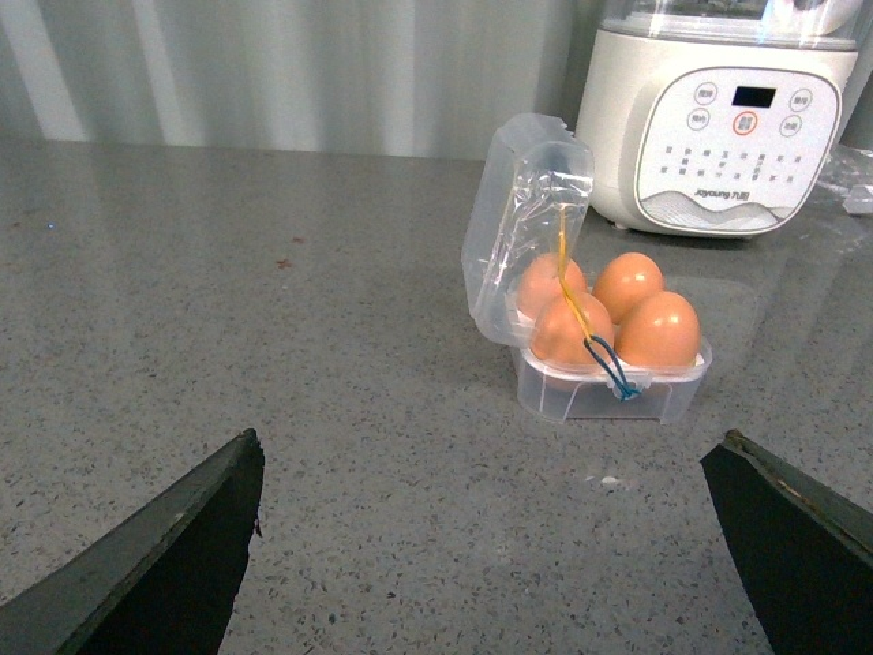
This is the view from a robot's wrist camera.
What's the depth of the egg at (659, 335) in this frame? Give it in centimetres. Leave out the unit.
26.5
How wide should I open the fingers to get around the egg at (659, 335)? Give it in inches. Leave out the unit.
1.5
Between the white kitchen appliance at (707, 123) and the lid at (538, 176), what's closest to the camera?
lid
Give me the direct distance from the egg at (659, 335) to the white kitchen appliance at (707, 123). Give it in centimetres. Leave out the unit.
25.5
